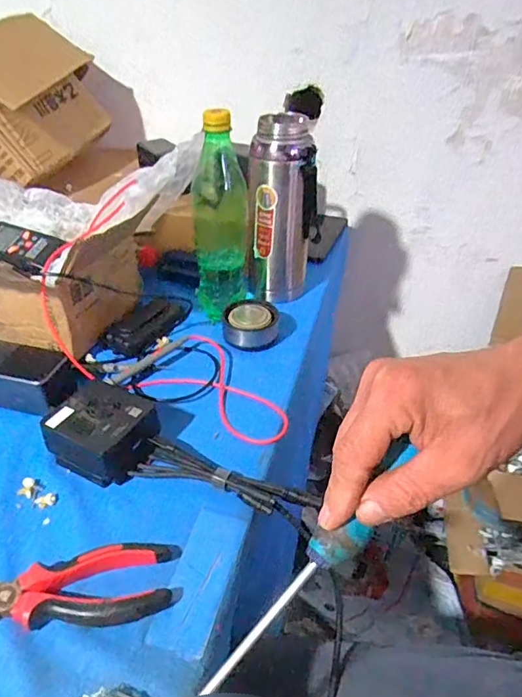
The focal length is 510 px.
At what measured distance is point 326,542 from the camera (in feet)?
0.887

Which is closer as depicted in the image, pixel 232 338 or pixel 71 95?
pixel 232 338

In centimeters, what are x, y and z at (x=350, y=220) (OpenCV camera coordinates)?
(15.8, -22.4, 92.5)

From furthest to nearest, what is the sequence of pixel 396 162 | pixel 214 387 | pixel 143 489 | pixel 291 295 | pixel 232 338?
pixel 396 162, pixel 291 295, pixel 232 338, pixel 214 387, pixel 143 489

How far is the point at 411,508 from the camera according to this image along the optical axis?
9.97 inches

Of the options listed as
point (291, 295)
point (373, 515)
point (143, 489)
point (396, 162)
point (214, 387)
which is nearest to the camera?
point (373, 515)

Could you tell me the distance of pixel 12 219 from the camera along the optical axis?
66.4 centimetres

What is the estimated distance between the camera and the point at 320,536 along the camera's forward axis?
273 millimetres

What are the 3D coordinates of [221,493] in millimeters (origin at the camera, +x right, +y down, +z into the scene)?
(-34, 125, 431)

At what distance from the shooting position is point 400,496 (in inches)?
9.98

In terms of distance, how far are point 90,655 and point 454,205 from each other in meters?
0.825

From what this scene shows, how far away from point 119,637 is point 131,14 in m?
0.990

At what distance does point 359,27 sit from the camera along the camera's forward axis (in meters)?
0.759

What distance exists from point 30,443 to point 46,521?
0.318ft

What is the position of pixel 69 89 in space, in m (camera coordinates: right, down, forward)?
(-0.292, -0.393, 0.795)

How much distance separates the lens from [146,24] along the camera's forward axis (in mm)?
935

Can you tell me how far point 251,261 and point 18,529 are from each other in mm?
433

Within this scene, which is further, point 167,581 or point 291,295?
point 291,295

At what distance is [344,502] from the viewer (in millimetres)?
259

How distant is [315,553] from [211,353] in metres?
0.348

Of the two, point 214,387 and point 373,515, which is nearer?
point 373,515

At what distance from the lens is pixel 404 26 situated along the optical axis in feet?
2.388

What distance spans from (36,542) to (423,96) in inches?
30.55
